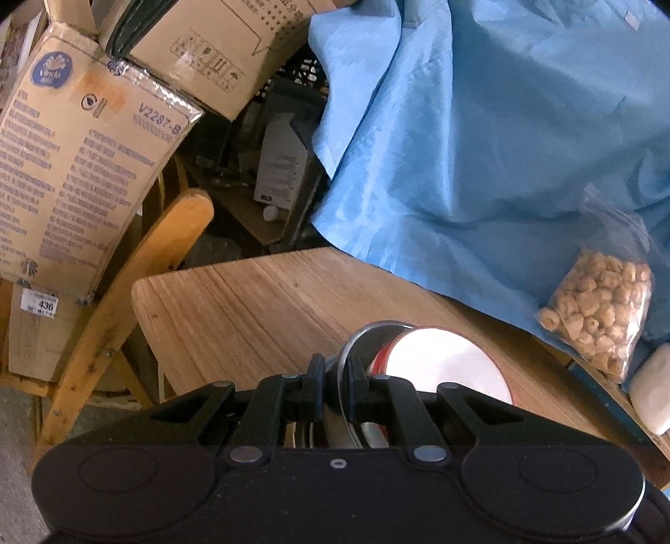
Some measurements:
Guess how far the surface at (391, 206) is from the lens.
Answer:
Maybe 42.8 centimeters.
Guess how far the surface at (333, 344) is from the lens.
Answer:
Maybe 26.2 centimeters.
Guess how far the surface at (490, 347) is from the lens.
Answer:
Maybe 37.4 centimeters.
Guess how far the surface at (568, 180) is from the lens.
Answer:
Maybe 31.7 centimeters.
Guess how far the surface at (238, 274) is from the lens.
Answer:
Maybe 28.1 centimeters.
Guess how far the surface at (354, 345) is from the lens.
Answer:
Maybe 16.4 centimeters.
